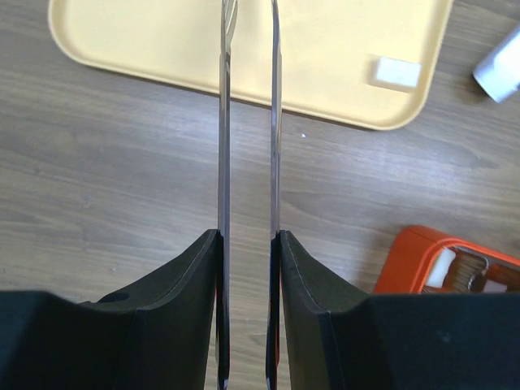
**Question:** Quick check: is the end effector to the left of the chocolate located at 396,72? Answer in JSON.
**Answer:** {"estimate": true}

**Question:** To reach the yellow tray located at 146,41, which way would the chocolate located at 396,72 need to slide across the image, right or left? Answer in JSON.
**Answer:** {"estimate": "left"}

